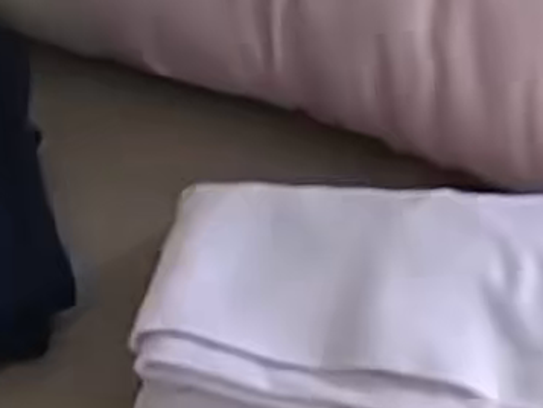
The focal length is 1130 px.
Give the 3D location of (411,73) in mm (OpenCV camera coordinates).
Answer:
(74, -70, 620)

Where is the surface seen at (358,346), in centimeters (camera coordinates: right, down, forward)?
(3.6, 6.1, 49.5)

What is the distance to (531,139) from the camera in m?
0.614

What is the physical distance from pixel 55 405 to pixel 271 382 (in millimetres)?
174

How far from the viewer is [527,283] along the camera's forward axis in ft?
1.695

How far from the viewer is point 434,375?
48.7 centimetres

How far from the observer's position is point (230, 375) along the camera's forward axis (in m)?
0.489

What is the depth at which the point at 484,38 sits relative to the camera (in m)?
0.611

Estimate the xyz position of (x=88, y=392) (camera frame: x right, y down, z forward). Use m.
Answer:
(-0.102, 0.105, 0.624)

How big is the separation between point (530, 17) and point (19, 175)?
288 millimetres

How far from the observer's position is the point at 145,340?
1.618 feet

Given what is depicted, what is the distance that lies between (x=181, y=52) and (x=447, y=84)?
0.183 meters

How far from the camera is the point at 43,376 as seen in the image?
0.611 m

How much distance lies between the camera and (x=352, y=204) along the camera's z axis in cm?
55.7

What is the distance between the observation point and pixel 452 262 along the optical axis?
522 mm
